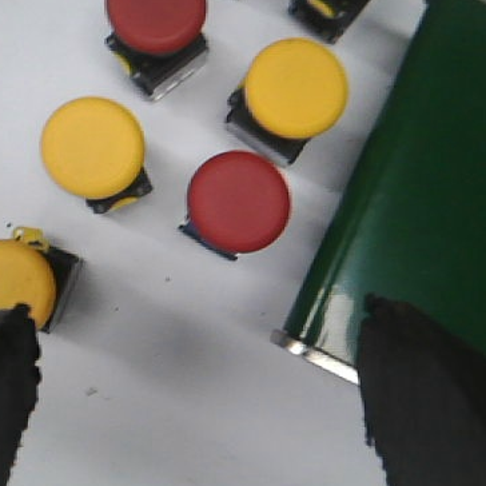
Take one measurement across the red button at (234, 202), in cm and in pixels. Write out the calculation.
Physical size: about 3.8 cm
Edge pixels: (191, 180), (284, 227)
Apparent size = sqrt((284 - 191)^2 + (227 - 180)^2) = 104 px
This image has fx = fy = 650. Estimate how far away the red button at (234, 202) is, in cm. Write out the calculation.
Distance = focal length * physical size / apparent size = 650 * 3.8 / 104 = 23.8 cm
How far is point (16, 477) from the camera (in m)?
0.298
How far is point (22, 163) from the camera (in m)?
0.313
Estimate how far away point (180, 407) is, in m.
0.304
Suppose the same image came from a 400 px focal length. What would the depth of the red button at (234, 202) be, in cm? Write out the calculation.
Distance = focal length * physical size / apparent size = 400 * 3.8 / 104 = 14.6 cm
